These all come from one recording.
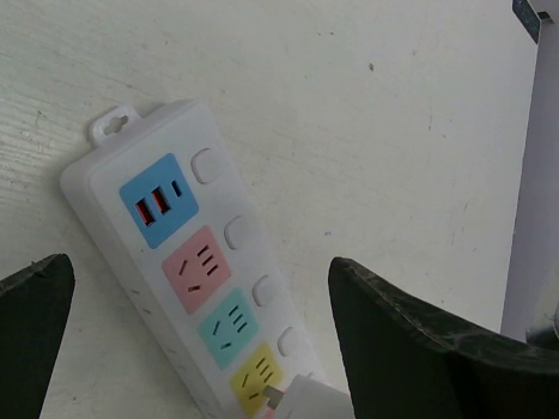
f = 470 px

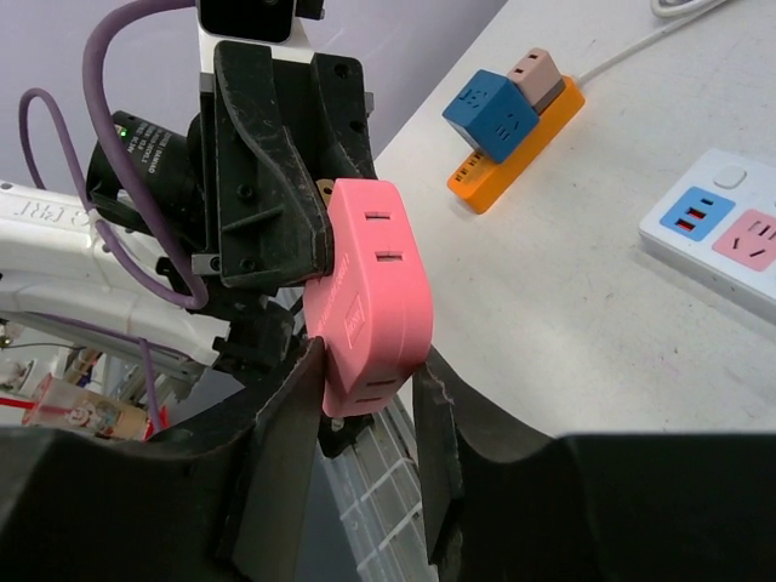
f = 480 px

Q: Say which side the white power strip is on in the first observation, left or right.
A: left
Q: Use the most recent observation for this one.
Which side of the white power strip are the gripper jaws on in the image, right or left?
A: left
